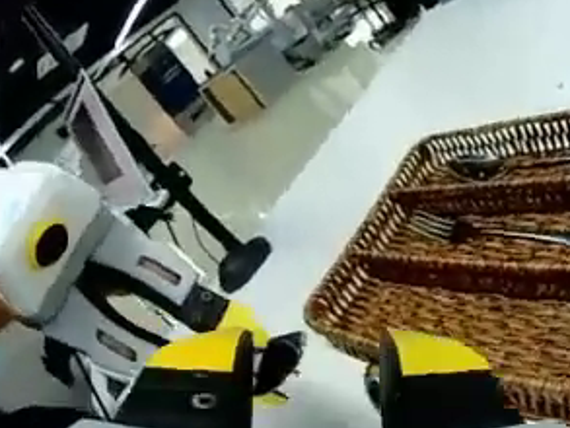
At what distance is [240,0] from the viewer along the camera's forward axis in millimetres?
5791

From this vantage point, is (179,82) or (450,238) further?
(179,82)

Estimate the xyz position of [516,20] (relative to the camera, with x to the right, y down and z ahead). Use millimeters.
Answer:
(432, -350, 617)

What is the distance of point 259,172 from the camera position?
146.58 inches

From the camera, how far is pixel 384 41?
4226 mm

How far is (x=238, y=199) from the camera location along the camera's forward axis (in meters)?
3.544

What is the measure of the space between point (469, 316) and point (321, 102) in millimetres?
3931

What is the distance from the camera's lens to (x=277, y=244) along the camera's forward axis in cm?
62.6

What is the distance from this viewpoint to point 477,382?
0.267 ft

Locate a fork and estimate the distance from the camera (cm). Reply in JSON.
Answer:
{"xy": [520, 234], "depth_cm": 31.5}

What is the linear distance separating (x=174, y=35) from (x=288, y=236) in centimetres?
615.9

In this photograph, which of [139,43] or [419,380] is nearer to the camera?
[419,380]

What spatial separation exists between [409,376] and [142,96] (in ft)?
21.631

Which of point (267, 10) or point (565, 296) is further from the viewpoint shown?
point (267, 10)

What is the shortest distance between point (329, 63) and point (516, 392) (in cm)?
533.6

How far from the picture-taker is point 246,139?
194.15 inches

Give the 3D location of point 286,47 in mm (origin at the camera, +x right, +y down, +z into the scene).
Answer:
(14, -2291, 5370)

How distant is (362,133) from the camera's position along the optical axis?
718 millimetres
